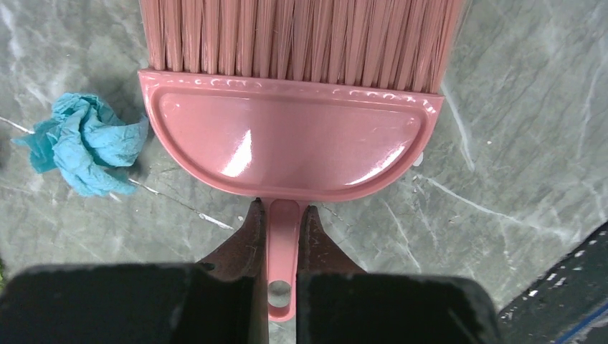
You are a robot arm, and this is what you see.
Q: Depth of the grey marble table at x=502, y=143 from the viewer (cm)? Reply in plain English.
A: The grey marble table at x=502, y=143 has a depth from the camera of 16 cm.
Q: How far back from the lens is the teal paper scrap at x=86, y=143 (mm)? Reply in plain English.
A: The teal paper scrap at x=86, y=143 has a depth from the camera of 116 mm.
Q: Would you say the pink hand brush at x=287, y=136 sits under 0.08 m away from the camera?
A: No
